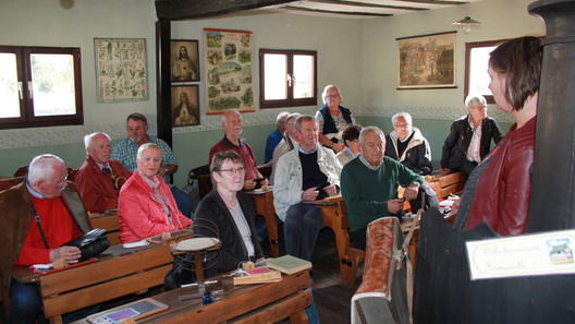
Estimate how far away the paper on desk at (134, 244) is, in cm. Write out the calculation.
Endpoints: (122, 246), (149, 242)
Actual span ~ 18.3 cm
Span in the image = sqrt((149 - 122)**2 + (246 - 242)**2) = 27 px
Focal length ~ 510 px
Depth = focal length * actual span / span in the image = 510 * 18.3 / 27 = 345.7 cm
